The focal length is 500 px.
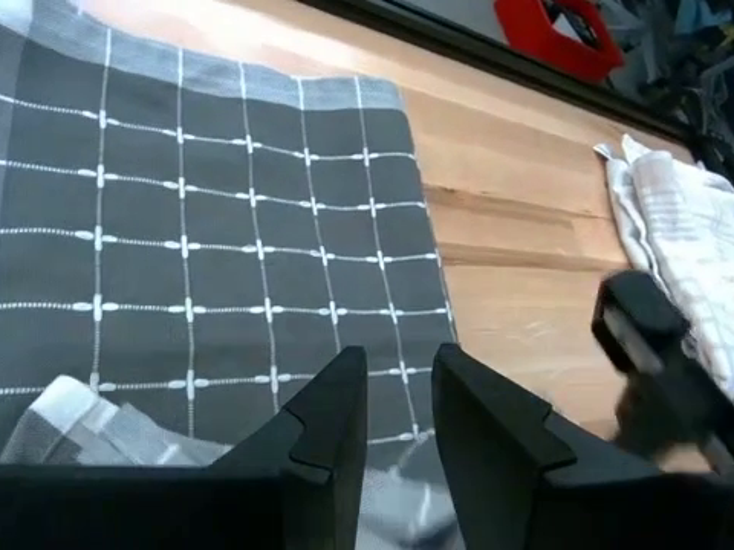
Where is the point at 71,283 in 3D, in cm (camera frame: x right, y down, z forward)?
(-11.8, 0.3, 19.0)

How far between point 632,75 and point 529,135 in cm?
326.0

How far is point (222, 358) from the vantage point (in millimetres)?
211

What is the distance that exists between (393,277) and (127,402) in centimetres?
15.2

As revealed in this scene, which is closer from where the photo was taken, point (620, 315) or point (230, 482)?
point (230, 482)

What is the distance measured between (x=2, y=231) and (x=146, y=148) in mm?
75

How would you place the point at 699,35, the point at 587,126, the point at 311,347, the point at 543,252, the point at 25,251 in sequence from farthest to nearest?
1. the point at 699,35
2. the point at 587,126
3. the point at 543,252
4. the point at 311,347
5. the point at 25,251

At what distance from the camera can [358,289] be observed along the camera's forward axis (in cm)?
26.4

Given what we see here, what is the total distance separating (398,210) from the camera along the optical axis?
1.007 ft

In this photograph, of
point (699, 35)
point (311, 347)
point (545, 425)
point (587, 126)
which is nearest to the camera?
point (545, 425)

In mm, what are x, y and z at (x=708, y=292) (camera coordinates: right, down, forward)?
(295, 15, 441)

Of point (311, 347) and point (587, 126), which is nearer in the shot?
point (311, 347)

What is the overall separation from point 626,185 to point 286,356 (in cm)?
39.6

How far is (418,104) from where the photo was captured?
0.370 m

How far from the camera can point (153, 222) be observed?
0.721 ft

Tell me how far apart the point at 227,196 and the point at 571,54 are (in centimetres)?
260.7

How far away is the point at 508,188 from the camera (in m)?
0.391

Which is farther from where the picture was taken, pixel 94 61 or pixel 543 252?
pixel 543 252

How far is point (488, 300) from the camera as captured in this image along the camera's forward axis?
324mm

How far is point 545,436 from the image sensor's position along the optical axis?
0.212 ft

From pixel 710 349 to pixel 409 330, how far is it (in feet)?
0.929

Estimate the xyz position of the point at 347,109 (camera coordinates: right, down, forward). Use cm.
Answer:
(-1.3, -10.8, 32.4)

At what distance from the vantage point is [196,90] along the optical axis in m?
0.264
